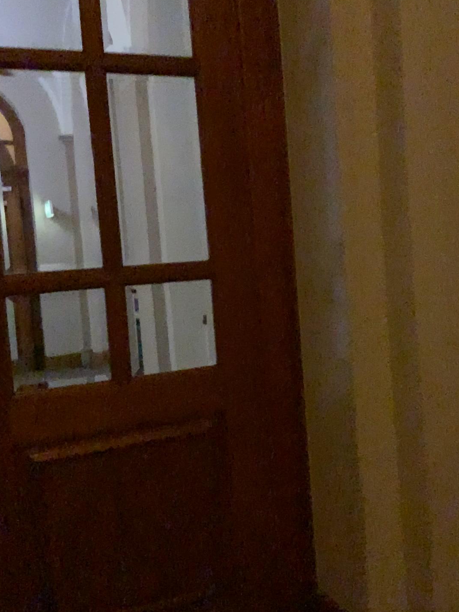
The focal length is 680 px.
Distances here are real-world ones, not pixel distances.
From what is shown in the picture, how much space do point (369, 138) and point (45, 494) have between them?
1.53m

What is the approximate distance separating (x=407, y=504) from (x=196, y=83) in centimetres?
158

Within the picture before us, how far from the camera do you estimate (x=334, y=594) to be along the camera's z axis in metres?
2.46

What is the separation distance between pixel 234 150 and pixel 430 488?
130cm

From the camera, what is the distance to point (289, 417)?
249cm

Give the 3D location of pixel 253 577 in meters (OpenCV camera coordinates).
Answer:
(0.09, 0.99, 2.50)

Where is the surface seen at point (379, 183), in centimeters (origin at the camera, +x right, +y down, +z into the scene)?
(47, -39, 214)

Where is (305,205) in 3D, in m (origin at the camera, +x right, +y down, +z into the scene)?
(0.26, -0.35, 2.33)

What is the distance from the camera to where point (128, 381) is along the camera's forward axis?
2.31 m

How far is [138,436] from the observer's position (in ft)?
7.64

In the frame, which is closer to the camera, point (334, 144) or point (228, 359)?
point (334, 144)

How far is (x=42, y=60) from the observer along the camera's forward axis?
2124 mm

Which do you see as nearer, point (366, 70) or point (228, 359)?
point (366, 70)

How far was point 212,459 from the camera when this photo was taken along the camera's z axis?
7.99 feet

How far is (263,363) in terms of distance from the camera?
2459 millimetres

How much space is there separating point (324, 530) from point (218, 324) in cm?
85

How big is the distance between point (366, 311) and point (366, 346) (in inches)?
4.5

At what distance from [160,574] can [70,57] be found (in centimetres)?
174

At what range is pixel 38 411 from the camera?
219 centimetres

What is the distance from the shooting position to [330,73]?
2145 mm
